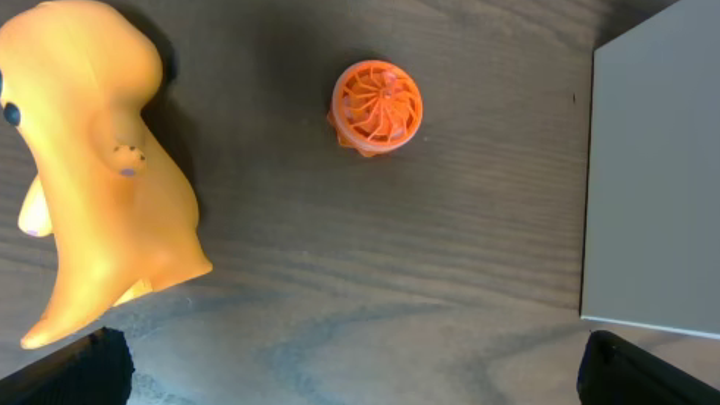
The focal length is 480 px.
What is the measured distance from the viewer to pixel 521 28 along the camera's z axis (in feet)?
1.065

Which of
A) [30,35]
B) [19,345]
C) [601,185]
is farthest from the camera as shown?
[601,185]

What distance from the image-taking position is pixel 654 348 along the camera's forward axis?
0.318 meters

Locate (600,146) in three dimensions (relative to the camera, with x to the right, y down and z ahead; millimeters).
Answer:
(158, -37, 314)

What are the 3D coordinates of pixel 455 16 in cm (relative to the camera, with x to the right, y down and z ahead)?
(6.3, -12.3, 31.2)

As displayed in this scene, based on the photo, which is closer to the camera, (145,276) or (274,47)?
(145,276)

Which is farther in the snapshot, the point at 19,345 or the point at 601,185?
the point at 601,185

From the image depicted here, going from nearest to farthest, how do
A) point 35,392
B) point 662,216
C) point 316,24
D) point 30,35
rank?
1. point 35,392
2. point 30,35
3. point 662,216
4. point 316,24

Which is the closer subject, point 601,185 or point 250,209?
point 250,209

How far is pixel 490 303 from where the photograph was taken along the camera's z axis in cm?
29.1

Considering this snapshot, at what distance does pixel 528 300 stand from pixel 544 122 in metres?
0.117

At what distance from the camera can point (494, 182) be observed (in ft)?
0.994

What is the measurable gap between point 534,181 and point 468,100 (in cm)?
6.8

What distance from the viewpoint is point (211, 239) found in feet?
0.828

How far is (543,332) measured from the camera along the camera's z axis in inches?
11.74

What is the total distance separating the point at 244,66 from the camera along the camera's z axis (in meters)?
0.269

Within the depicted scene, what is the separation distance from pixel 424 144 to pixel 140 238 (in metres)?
0.174

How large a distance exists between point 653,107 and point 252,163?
0.755ft

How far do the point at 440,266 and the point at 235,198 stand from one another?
0.411 feet

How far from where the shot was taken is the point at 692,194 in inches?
9.37

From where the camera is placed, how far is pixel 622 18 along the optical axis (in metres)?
0.351

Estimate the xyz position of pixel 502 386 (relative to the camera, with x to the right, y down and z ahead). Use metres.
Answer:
(0.084, 0.109, 0.286)

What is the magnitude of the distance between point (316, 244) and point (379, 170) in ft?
0.188
